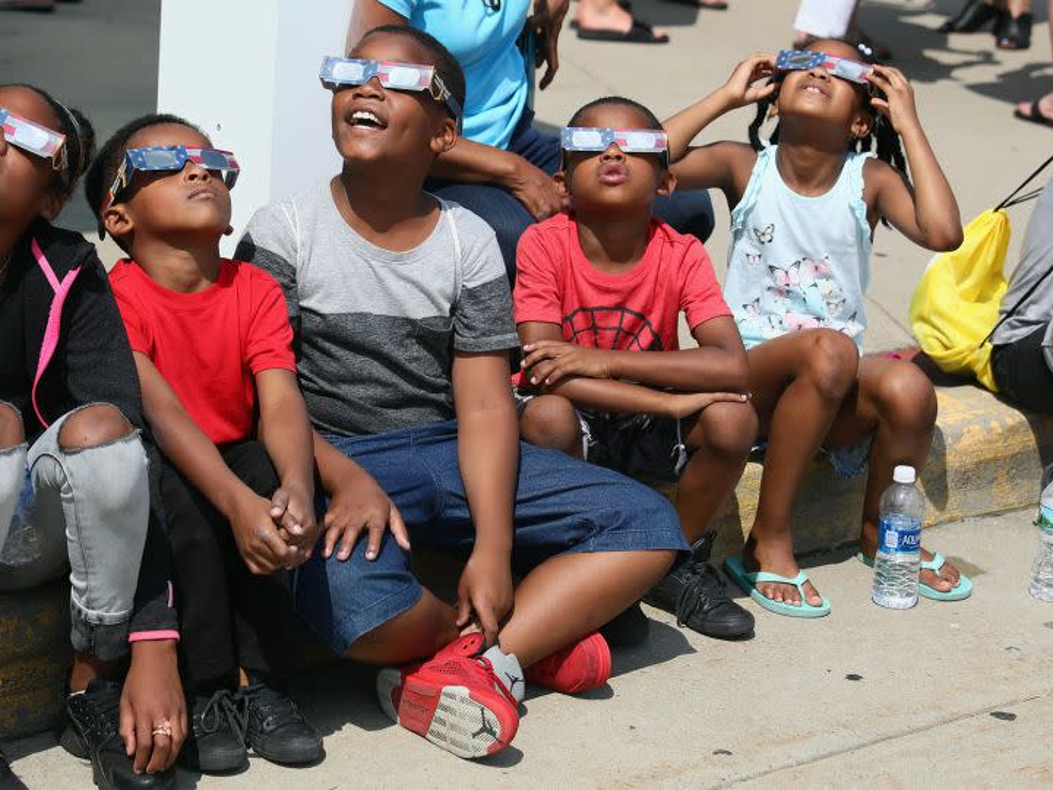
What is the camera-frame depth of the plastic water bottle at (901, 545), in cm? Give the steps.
Edges: (903, 464), (894, 609)
True size across the line of sight ≈ 34.9 cm
Size in pixels = √((903 − 894)² + (609 − 464)²) = 145 px
Focal length ≈ 1740 px
Depth = focal length × true size / size in pixels = 1740 × 34.9 / 145 = 418.8 cm
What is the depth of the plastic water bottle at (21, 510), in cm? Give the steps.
Edges: (31, 469), (5, 565)
True size across the line of sight ≈ 18.4 cm
Size in pixels = √((31 − 5)² + (565 − 469)²) = 99 px
Depth = focal length × true size / size in pixels = 1740 × 18.4 / 99 = 323.4 cm
